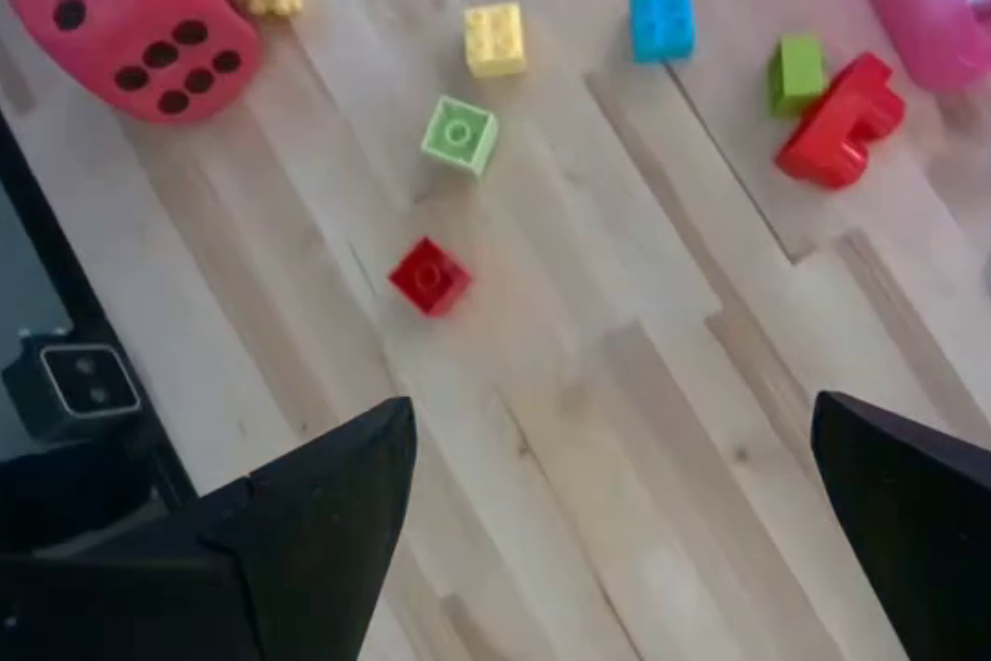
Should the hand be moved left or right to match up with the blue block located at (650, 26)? right
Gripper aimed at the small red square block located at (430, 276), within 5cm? no
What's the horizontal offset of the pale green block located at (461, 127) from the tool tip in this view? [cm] left: 7.2cm
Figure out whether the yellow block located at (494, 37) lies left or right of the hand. left
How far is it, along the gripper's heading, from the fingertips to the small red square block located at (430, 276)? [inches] 8.5in
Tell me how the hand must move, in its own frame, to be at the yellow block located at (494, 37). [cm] left: 5.4cm, up: 8.9cm, forward: 26.9cm
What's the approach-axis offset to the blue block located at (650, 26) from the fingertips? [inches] 10.3in
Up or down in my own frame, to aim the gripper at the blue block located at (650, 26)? up
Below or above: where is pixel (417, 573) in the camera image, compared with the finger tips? below
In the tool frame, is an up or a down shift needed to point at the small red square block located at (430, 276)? down
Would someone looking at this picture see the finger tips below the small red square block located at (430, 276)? yes
